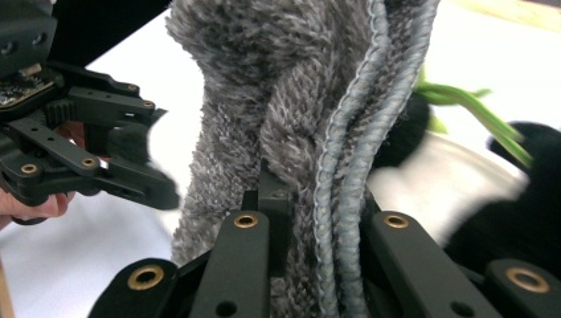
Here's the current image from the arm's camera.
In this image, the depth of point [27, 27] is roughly 14.0cm.
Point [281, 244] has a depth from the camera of 7.9cm.
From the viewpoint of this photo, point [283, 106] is 8.6cm away.
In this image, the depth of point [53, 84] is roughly 16.7cm.
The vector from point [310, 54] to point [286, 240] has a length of 5.3cm.
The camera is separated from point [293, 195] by 8.4cm.
